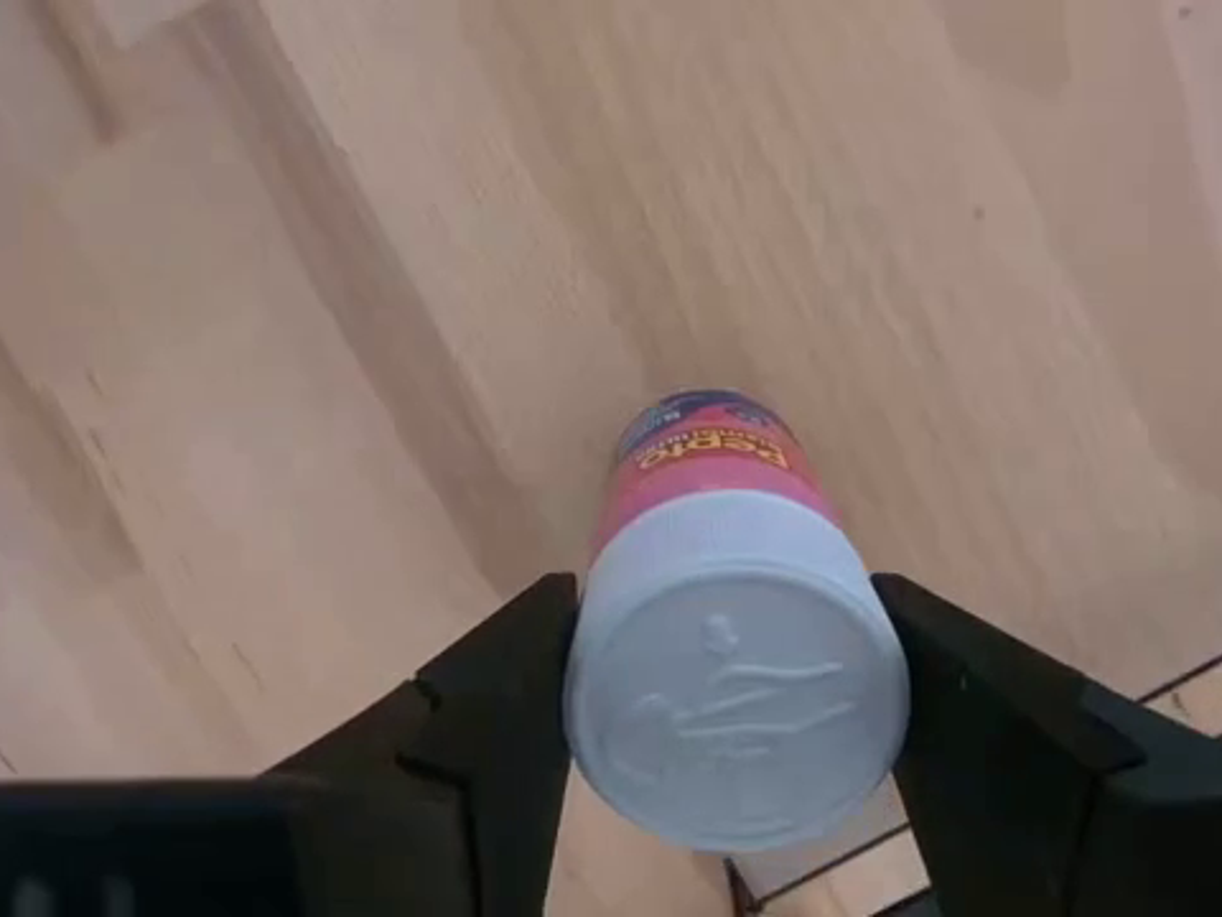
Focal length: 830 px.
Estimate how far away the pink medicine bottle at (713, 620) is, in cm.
8.7
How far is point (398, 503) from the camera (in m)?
0.313
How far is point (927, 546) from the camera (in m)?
0.169
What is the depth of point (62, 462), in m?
0.308
